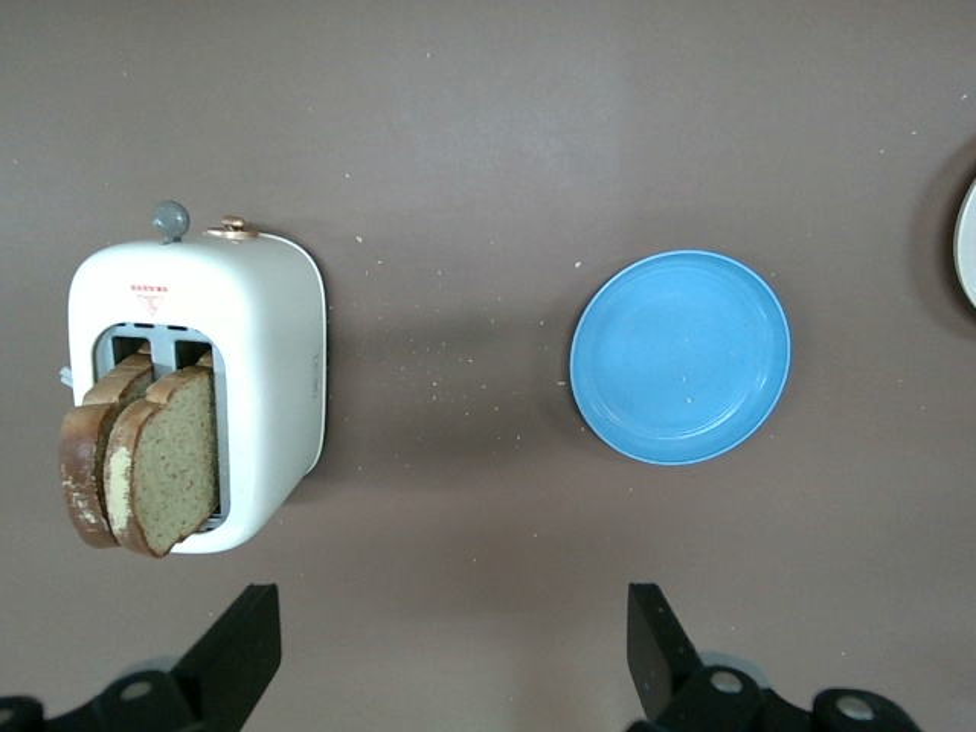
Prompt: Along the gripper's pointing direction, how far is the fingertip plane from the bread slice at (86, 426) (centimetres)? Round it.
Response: 17

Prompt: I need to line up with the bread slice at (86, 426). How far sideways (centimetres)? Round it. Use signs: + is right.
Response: -22

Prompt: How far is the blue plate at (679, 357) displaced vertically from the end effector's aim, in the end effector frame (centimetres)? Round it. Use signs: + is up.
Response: 4

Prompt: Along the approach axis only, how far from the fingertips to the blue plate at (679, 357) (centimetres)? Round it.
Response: 39

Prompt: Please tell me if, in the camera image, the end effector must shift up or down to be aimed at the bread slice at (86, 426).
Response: up

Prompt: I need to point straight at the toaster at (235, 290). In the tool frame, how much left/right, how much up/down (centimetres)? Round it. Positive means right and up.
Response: -16, 10

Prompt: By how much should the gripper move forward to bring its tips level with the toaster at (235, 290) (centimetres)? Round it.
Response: 23

